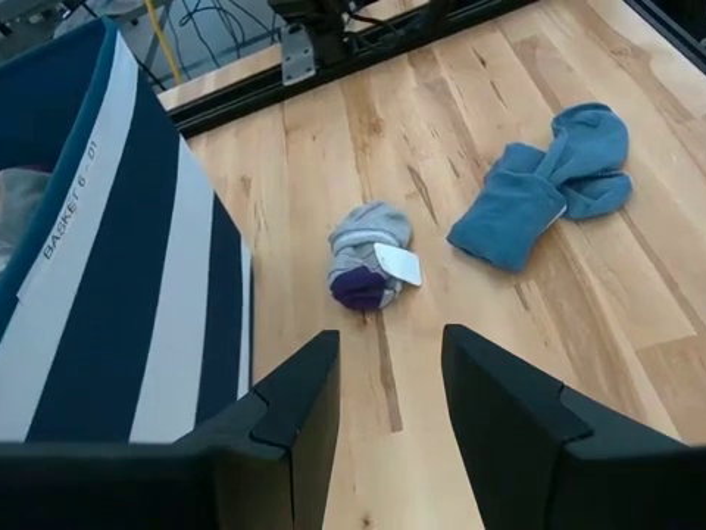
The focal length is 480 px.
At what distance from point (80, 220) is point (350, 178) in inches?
13.98

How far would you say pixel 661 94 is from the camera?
48.0cm

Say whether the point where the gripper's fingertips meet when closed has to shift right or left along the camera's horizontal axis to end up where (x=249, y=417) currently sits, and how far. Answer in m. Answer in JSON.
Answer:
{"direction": "left", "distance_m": 0.024}

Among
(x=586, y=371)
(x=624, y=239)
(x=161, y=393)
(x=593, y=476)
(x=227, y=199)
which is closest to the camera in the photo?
(x=593, y=476)

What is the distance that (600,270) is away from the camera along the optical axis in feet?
1.29

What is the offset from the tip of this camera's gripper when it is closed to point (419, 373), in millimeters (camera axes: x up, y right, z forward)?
(-69, 45, 283)

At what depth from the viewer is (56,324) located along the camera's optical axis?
0.720 feet

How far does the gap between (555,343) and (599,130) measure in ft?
0.74

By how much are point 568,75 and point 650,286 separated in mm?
290

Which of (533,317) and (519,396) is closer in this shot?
(519,396)

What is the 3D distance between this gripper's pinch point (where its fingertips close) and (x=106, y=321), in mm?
205

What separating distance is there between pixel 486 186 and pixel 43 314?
14.39 inches

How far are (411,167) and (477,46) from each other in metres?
0.23

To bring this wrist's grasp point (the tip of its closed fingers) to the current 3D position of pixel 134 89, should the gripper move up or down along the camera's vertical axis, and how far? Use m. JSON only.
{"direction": "up", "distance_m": 0.152}

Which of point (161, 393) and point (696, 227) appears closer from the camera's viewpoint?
point (161, 393)

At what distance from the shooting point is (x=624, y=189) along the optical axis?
16.39 inches

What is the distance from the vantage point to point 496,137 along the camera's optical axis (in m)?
0.52

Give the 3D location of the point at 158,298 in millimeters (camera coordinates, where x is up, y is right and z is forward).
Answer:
(-22, -129, 315)

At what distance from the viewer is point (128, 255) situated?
290 millimetres

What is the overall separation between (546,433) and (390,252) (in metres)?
0.38

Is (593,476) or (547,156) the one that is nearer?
(593,476)

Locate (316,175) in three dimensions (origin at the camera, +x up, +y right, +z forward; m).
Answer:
(0.110, -0.045, 0.590)

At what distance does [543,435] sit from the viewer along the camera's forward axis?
6.2 centimetres

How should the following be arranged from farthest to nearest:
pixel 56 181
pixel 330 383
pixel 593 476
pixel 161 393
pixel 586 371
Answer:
pixel 586 371 → pixel 161 393 → pixel 56 181 → pixel 330 383 → pixel 593 476

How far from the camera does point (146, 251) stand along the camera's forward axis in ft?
1.03

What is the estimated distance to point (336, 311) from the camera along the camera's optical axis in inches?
18.09

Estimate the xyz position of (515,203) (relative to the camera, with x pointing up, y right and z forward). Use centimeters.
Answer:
(5.3, 14.1, 41.3)
